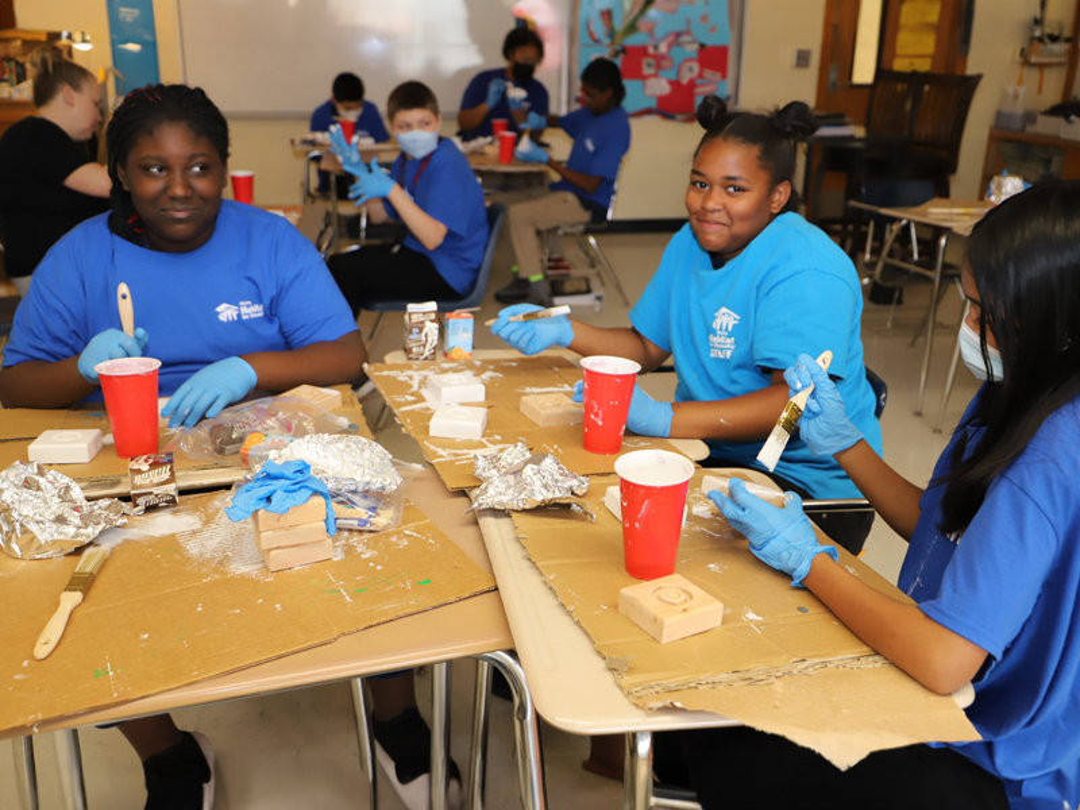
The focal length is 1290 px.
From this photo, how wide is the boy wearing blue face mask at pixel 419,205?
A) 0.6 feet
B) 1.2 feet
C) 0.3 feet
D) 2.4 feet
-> B
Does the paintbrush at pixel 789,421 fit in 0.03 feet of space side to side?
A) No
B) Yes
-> A
